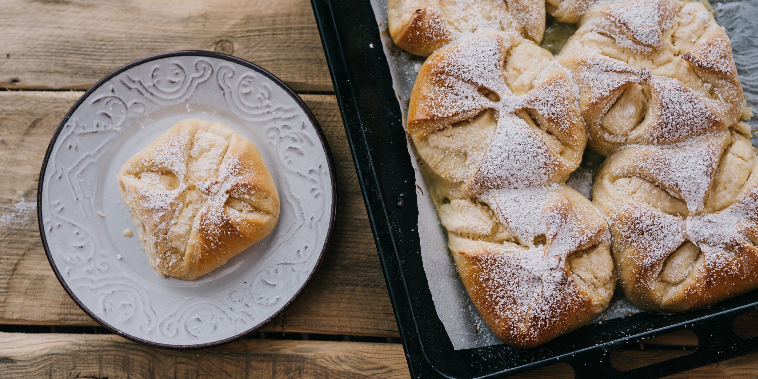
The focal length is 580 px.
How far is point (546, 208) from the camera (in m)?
0.357
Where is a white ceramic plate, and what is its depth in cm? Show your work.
Position in the image: (123, 258)
Endpoints: (80, 306), (287, 88)
Apparent size = sqrt((287 - 80)^2 + (306 - 88)^2) = 301 px
Real size ≈ 21.0 cm
Depth = focal length * real size / apparent size = 580 * 21.0 / 301 = 40.5 cm
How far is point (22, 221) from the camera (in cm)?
43.5
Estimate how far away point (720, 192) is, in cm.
36.7
